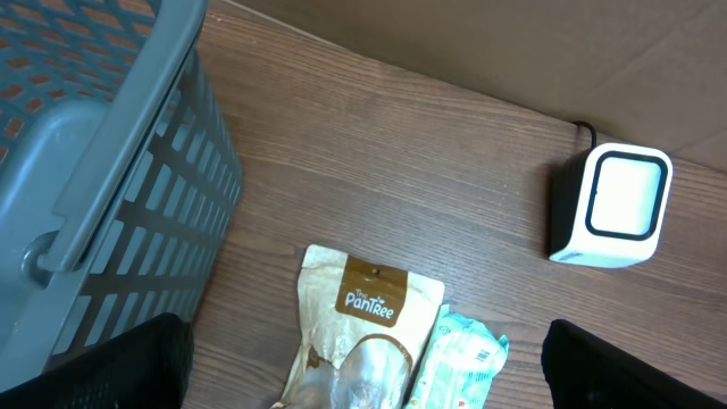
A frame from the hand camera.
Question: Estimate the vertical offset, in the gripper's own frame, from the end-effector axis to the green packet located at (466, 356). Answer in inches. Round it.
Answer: Move 9 in down.

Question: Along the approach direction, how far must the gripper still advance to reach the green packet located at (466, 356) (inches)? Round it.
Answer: Estimated 8 in.

